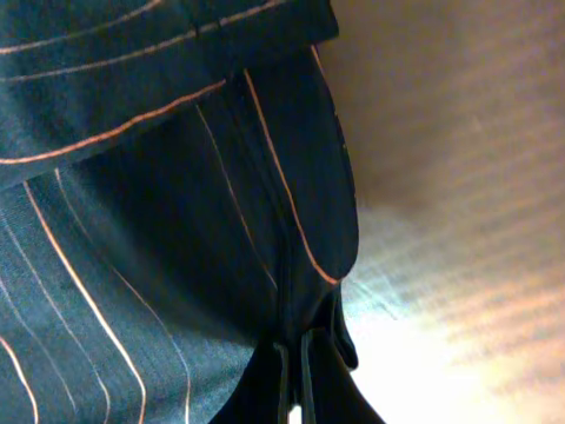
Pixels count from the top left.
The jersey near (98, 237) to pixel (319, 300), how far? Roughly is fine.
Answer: The distance from the jersey near (98, 237) to pixel (319, 300) is 5 cm.
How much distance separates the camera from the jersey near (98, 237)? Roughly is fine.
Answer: The range from the camera to the jersey near (98, 237) is 9 cm.
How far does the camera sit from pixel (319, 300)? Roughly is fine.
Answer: Pixel (319, 300) sits 9 cm from the camera.
